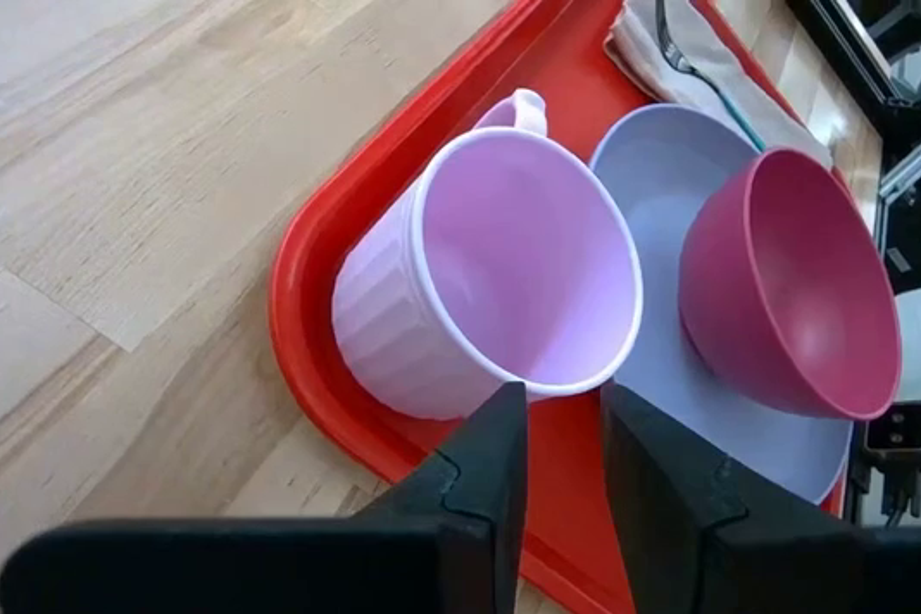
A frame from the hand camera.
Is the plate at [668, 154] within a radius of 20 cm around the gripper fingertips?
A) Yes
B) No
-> B) No
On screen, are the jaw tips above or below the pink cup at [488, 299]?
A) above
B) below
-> B) below
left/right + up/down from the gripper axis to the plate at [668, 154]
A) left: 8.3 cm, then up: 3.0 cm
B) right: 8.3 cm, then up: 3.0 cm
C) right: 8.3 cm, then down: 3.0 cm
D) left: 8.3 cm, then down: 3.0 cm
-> B) right: 8.3 cm, then up: 3.0 cm
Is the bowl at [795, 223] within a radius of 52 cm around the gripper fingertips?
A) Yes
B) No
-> A) Yes
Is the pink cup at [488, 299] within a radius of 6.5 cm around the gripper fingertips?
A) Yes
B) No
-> B) No
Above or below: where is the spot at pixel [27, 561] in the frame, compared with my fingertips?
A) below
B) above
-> A) below
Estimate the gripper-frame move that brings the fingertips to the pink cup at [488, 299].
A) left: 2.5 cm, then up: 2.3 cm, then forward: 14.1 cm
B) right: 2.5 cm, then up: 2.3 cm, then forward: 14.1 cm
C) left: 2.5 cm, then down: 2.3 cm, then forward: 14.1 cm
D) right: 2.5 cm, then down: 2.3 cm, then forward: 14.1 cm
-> C) left: 2.5 cm, then down: 2.3 cm, then forward: 14.1 cm
